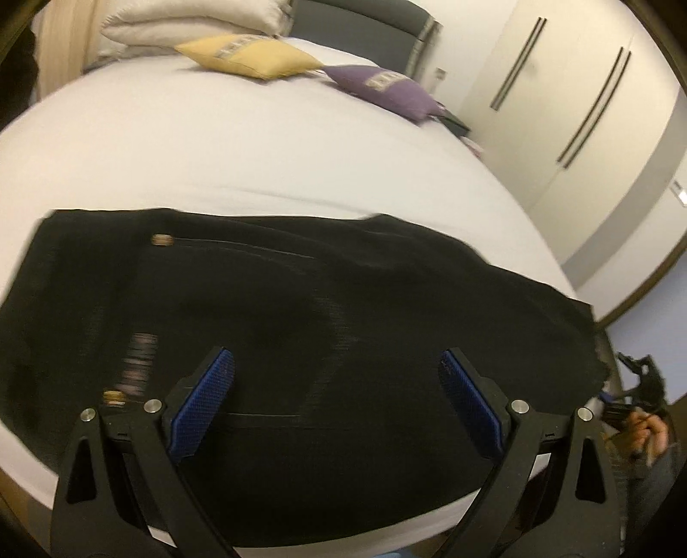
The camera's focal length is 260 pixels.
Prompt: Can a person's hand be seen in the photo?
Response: Yes, a hand is visible near the right edge.

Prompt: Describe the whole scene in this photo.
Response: A bedroom is seen from a camera above an open two-fingered gripper, with a dark garment spread out on a white-covered bed. Cushions and folded bedding lie toward the headboard, and pale wardrobe doors with long dark handles stand on the right. Part of a person's hand shows at the right edge, near another dark device.

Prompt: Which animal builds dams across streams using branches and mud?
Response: Beavers build dams across streams using branches and mud.

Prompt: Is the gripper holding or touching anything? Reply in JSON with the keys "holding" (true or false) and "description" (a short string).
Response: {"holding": false, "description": "The jaws are open with nothing gripped between them, above a dark garment on the bed."}

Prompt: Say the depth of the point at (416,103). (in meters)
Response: 0.82

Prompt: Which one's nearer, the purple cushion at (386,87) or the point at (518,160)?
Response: purple cushion at (386,87)

